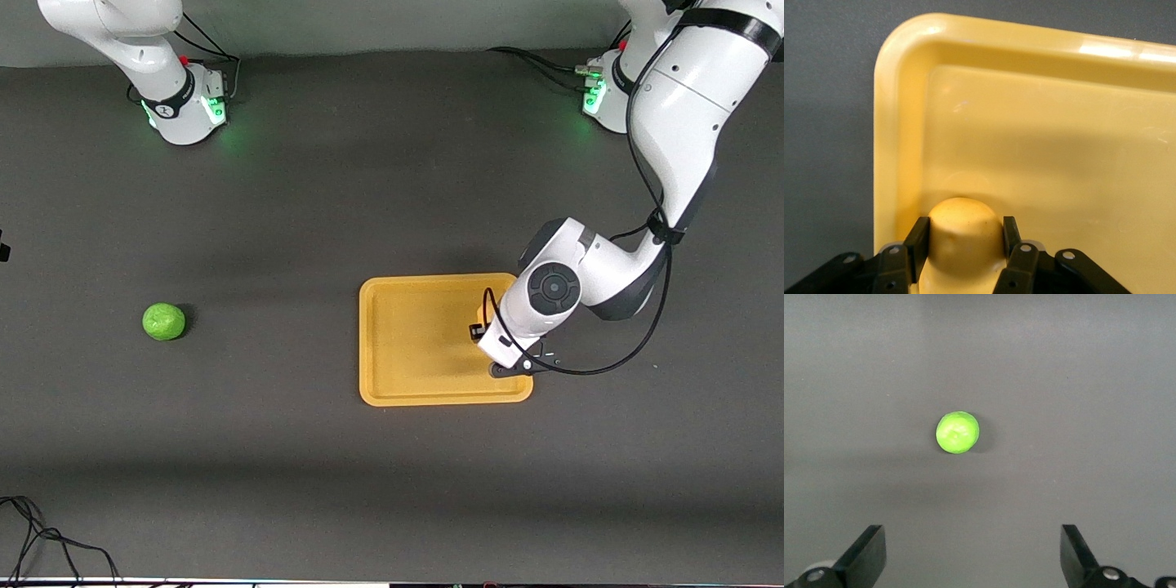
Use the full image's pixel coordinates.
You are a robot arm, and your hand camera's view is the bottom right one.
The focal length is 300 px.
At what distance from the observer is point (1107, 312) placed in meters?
0.518

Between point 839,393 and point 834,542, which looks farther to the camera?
point 834,542

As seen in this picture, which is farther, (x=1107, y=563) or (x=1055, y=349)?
(x=1107, y=563)

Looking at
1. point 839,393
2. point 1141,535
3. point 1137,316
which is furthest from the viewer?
point 1141,535

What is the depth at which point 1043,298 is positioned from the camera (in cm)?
51.6

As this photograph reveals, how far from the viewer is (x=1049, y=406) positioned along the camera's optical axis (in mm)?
563

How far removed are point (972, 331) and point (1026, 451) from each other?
0.815 feet

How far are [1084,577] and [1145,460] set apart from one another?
0.549m

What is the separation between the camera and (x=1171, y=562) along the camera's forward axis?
63.3 centimetres

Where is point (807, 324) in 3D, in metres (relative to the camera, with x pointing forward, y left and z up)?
(0.542, 0.317, 0.214)

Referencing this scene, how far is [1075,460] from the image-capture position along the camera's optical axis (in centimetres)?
58.7

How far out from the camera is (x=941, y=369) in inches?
21.78

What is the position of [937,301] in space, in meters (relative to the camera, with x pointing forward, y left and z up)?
(0.524, 0.075, 0.250)

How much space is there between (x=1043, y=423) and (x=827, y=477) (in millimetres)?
447

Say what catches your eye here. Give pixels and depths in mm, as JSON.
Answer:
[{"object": "apple", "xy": [958, 433], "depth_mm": 511}]

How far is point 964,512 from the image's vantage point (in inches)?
24.54

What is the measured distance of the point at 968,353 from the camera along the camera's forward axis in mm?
544

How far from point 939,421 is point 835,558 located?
15.23 inches
